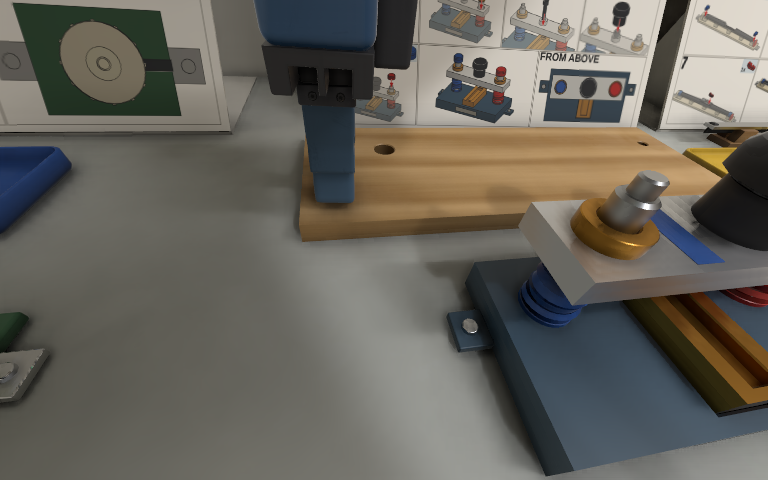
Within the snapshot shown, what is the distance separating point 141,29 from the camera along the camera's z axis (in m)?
0.284

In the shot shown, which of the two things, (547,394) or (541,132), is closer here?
(547,394)

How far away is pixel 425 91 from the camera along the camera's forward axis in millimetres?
343

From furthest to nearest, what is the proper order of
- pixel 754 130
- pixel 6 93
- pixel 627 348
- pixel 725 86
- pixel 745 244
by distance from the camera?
pixel 725 86
pixel 754 130
pixel 6 93
pixel 627 348
pixel 745 244

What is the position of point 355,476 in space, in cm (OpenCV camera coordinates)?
(-1.3, 10.5, 12.6)

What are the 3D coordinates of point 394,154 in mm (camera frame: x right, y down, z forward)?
(11, -86, 287)

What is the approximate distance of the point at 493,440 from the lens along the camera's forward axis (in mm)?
139

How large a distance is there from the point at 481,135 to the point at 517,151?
46 mm

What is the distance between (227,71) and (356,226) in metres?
0.420

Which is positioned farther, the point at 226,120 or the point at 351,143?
the point at 226,120

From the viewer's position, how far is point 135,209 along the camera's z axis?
0.762 feet

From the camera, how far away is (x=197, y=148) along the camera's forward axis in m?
0.302

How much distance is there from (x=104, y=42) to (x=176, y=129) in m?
0.094

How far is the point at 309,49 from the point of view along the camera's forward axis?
0.403 feet

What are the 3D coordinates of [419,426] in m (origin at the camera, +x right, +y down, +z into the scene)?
(0.018, 0.092, 0.141)

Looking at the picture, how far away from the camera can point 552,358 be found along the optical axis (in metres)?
0.145

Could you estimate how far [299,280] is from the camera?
0.196m

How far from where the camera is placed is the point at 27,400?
5.40 inches

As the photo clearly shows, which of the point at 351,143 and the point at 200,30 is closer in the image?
the point at 351,143

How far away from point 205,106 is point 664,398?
0.434m

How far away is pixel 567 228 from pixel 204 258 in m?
0.224

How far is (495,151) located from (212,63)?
315 millimetres

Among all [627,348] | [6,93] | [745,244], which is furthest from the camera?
[6,93]
